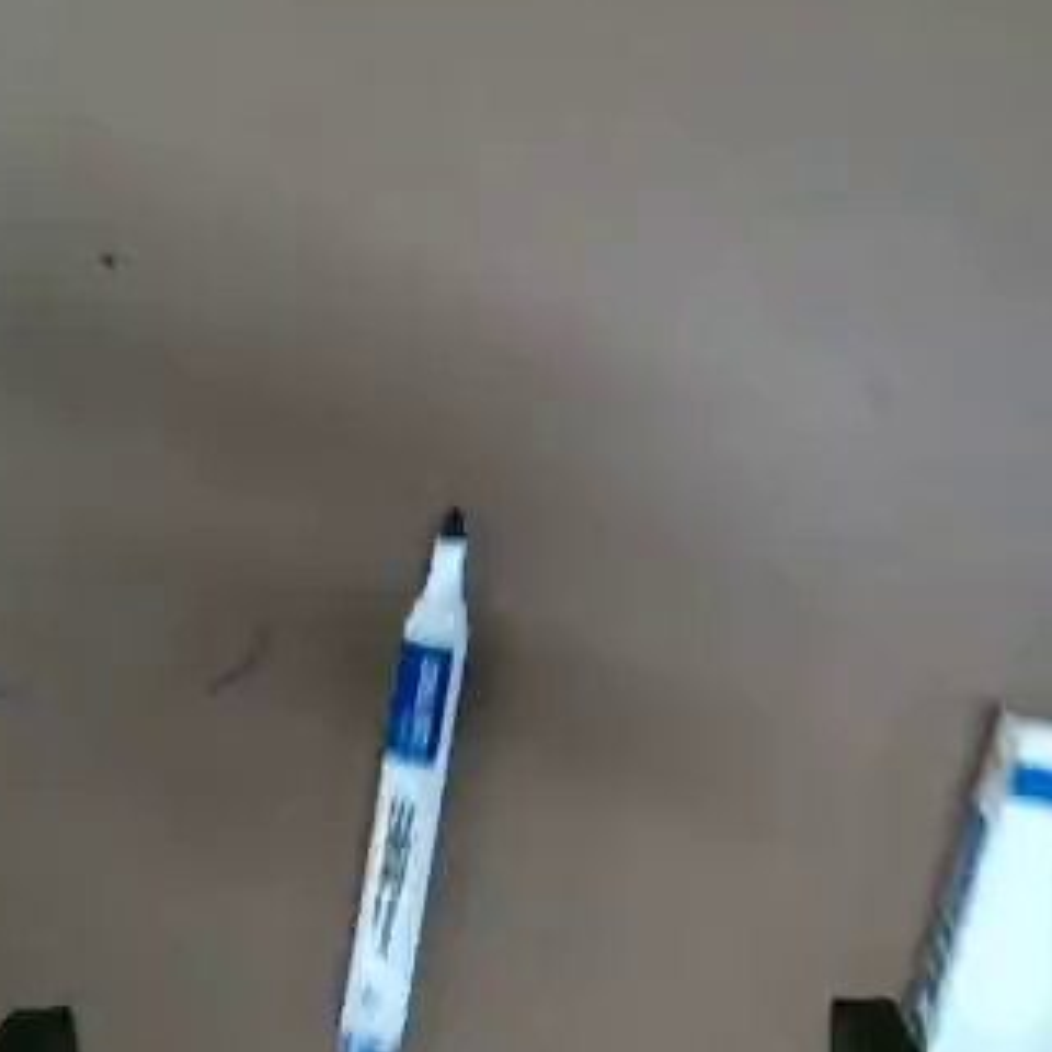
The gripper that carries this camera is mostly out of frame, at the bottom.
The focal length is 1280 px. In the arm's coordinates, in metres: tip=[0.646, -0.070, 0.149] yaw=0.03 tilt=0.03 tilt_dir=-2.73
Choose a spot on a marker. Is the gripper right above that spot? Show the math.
Marker: pixel (409, 816)
Going straight down, the gripper lands at: (521, 716)
Gap right in the image ≈ -0.026 m
Gap up in the image ≈ -0.021 m
Image right, in the arm's axes = (cos(yaw), sin(yaw)) = (cos(0.03), sin(0.03)) = (1.000, 0.030)
Image up, in the arm's axes = (-sin(yaw), cos(yaw)) = (-0.030, 1.000)
Move = gap right * image right + gap up * image up = -0.026 * (1.000, 0.030) + (-0.021) * (-0.030, 1.000) = (-0.025, -0.022) m
New position = tip + move = (0.646, -0.070) + (-0.025, -0.022) = (0.621, -0.092) m
Length of the move = sqrt((-0.025)^2 + (-0.022)^2) = 0.033 m
Lined up (within 0.02 m)? 0.033 >= 0.02, so no
